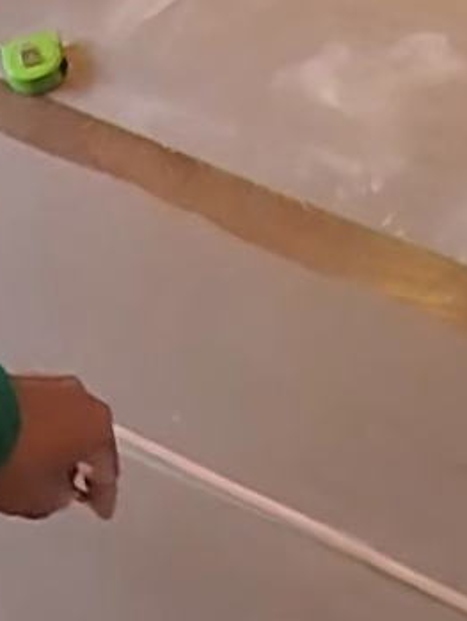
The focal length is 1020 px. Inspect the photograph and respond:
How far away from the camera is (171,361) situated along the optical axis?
3.880 feet

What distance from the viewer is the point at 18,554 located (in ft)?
3.402

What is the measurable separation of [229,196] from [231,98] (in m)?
0.125

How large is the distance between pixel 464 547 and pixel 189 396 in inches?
13.28

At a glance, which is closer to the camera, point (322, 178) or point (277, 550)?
point (277, 550)

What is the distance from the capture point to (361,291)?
115.2 centimetres

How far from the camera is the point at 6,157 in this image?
1.237 m

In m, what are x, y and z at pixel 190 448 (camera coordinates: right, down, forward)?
(-0.046, 0.148, 1.144)

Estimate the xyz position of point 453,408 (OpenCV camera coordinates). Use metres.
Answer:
(0.232, 0.102, 1.084)

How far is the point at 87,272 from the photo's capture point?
1.209m

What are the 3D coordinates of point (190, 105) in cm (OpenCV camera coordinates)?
(-5.3, -25.2, 123.8)

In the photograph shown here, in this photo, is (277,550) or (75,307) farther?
(75,307)

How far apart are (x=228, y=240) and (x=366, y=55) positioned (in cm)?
29.1

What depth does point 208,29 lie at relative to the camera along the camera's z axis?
4.172ft

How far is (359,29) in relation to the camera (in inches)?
49.23

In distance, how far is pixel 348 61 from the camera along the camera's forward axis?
123.5 centimetres

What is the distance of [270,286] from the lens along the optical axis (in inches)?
46.48

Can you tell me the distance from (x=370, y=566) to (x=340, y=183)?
42.7 cm

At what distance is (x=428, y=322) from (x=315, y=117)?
0.934 feet

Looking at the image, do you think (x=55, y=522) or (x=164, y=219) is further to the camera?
(x=164, y=219)

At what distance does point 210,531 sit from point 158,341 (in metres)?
0.248
